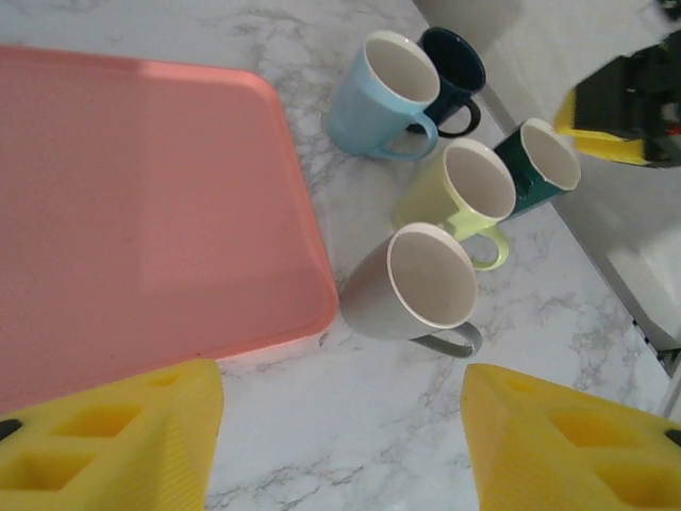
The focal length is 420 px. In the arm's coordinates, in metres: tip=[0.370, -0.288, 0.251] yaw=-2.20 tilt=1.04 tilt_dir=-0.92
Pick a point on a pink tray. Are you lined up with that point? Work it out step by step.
Pink tray: pixel (138, 213)
Where the gripper would land if lowered straight down: (190, 429)
Gap right in the picture ≈ -0.065 m
Gap up in the picture ≈ 0.153 m
Picture right, in the arm's axes = (cos(yaw), sin(yaw)) = (cos(-2.20), sin(-2.20)) = (-0.589, -0.808)
Picture up, in the arm's axes = (-sin(yaw), cos(yaw)) = (0.808, -0.589)
Move = gap right * picture right + gap up * picture up = -0.065 * (-0.589, -0.808) + 0.153 * (0.808, -0.589) = (0.162, -0.038) m
Target = tip + move = (0.370, -0.288) + (0.162, -0.038) = (0.532, -0.326) m
Distance to move = sqrt(0.162^2 + (-0.038)^2) = 0.166 m
Lined up (within 0.02 m)? 0.166 >= 0.02, so no
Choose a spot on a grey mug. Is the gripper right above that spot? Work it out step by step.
Grey mug: pixel (420, 282)
Where the gripper would land if lowered straight down: (190, 429)
Gap right in the picture ≈ 0.154 m
Gap up in the picture ≈ 0.116 m
Picture right, in the arm's axes = (cos(yaw), sin(yaw)) = (cos(-2.20), sin(-2.20)) = (-0.589, -0.808)
Picture up, in the arm's axes = (-sin(yaw), cos(yaw)) = (0.808, -0.589)
Move = gap right * picture right + gap up * picture up = 0.154 * (-0.589, -0.808) + 0.116 * (0.808, -0.589) = (0.003, -0.193) m
Target = tip + move = (0.370, -0.288) + (0.003, -0.193) = (0.373, -0.481) m
Distance to move = sqrt(0.003^2 + (-0.193)^2) = 0.193 m
Lined up (within 0.02 m)? 0.193 >= 0.02, so no
